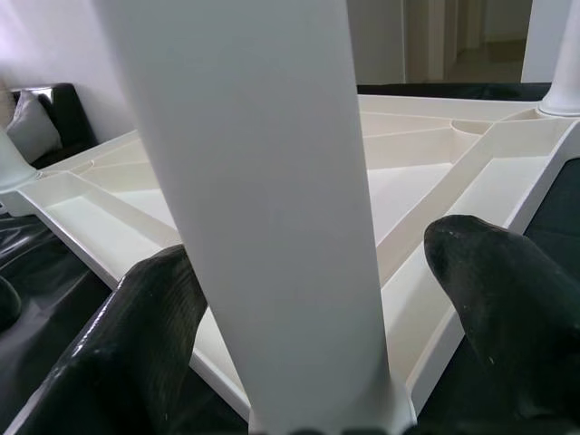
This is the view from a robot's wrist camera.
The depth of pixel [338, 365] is 3 in.
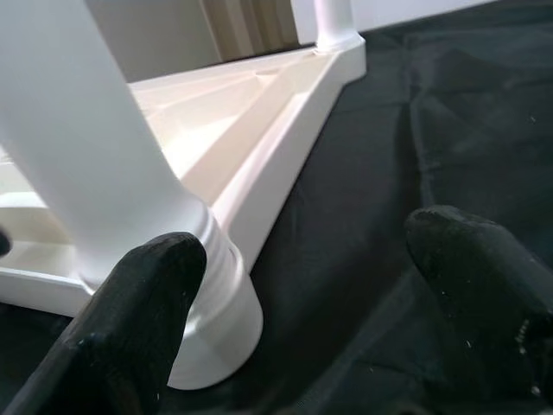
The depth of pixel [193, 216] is 4 in.
